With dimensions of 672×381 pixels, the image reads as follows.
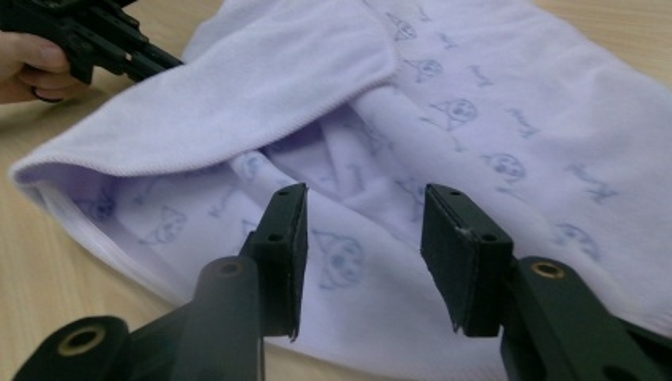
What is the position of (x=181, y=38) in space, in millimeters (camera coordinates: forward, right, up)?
(387, -174, 171)

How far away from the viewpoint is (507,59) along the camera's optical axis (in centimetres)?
22.1

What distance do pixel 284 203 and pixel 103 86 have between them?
1.201ft

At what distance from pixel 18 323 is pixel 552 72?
339mm

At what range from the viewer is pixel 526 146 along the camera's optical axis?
0.174 m

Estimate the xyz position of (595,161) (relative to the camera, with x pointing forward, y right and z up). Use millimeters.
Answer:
(165, 125, 14)

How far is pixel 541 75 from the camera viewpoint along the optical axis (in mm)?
208

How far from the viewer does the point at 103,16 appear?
28.6 cm

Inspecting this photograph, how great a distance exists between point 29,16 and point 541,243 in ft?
1.200

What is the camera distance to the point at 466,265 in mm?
73

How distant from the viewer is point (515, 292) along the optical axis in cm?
6.6

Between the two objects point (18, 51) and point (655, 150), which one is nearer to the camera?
point (655, 150)

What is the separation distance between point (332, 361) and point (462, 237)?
0.079 metres

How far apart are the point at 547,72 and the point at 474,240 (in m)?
0.191

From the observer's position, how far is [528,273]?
0.211 ft

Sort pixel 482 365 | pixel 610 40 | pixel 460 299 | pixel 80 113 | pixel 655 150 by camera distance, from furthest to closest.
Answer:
pixel 80 113, pixel 610 40, pixel 655 150, pixel 482 365, pixel 460 299

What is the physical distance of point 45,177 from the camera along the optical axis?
19.1cm

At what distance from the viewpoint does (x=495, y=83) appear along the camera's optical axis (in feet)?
0.683

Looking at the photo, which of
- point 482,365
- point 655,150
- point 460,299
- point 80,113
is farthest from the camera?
point 80,113

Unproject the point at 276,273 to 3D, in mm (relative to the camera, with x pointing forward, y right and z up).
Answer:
(72, -12, -18)

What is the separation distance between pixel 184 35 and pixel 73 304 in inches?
12.41

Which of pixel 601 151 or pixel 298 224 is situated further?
pixel 601 151

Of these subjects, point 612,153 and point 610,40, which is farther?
point 610,40
